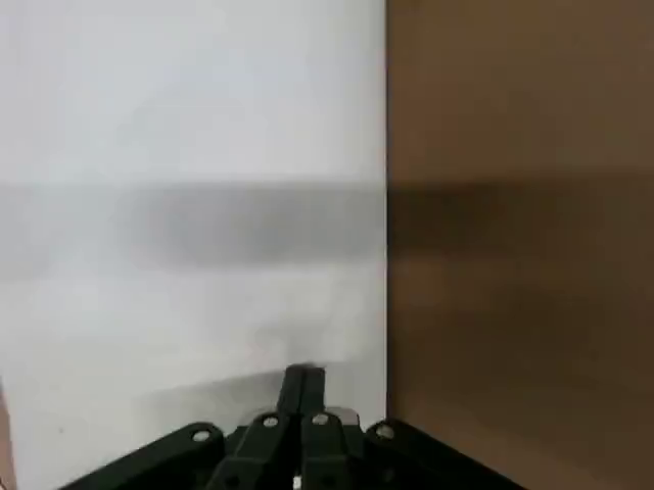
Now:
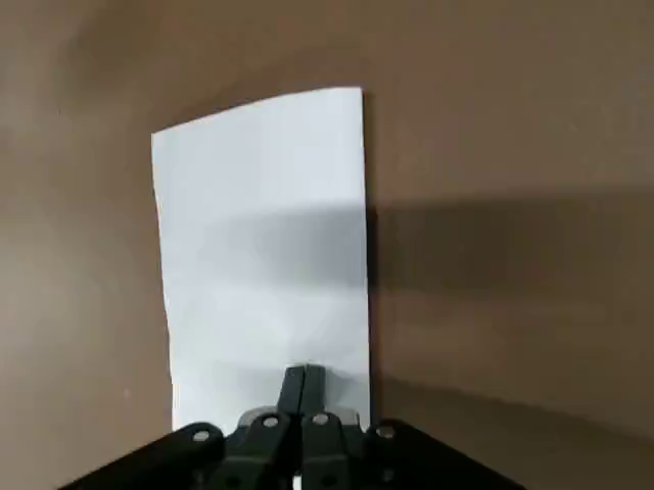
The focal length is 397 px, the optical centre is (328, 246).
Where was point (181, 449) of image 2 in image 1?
on the gripper
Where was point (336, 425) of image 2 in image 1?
on the gripper
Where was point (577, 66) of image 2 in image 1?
out of view
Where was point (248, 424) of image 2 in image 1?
on the gripper
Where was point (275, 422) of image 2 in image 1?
on the gripper
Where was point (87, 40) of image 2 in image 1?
out of view
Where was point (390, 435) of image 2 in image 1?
on the gripper
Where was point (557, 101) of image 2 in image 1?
out of view
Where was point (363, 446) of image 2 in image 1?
on the gripper
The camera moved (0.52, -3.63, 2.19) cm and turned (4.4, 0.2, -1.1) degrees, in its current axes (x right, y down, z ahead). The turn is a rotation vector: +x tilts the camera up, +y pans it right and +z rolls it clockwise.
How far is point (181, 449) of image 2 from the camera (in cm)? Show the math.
In image 1: it moves with the camera, so can't triangulate
Estimated depth ≈ 9.7 cm
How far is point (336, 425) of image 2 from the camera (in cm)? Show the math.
In image 1: it moves with the camera, so can't triangulate
Estimated depth ≈ 10.6 cm
